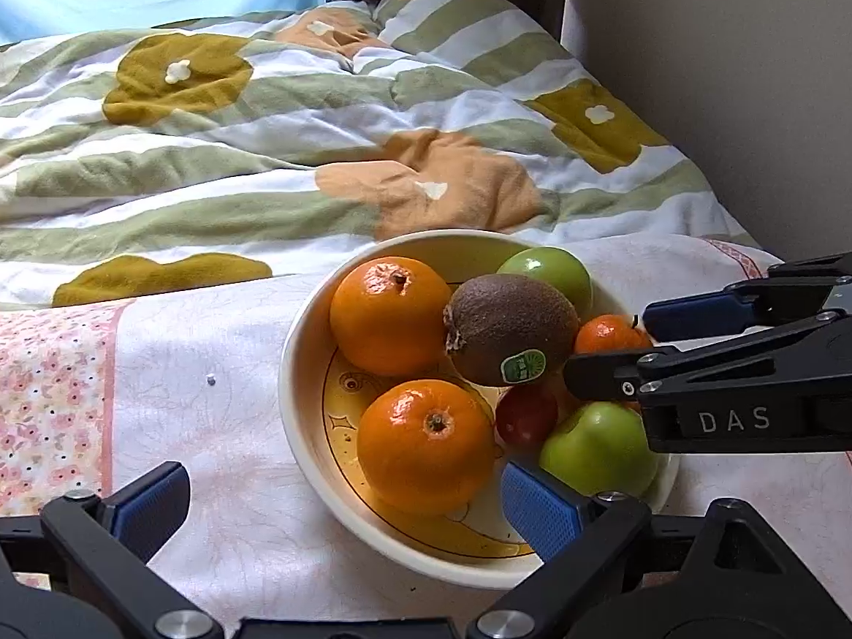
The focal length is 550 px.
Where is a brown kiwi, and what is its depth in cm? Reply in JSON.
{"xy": [509, 327], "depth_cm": 22.3}
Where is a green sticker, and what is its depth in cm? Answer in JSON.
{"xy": [526, 366], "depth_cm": 22.6}
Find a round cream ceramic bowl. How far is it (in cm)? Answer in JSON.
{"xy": [331, 475], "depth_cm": 22.8}
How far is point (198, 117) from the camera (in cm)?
73.5
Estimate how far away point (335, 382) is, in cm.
27.5
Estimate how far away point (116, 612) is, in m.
0.065
